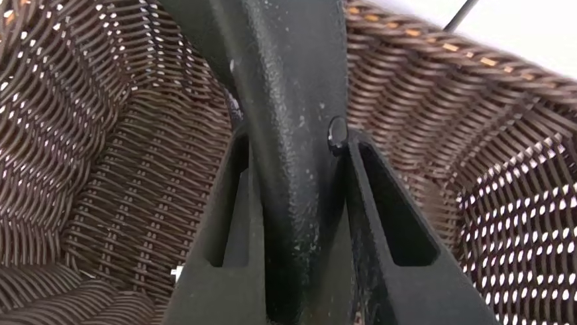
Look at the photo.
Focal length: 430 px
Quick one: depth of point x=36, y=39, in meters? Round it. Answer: approximately 0.18 metres
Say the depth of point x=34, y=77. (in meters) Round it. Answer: approximately 0.19 metres
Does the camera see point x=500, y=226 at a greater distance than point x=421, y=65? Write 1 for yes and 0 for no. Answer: 1
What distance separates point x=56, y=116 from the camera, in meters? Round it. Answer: approximately 0.21 metres
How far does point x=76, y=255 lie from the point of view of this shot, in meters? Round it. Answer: approximately 0.22 metres
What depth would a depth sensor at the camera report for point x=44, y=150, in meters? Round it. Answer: approximately 0.21 metres
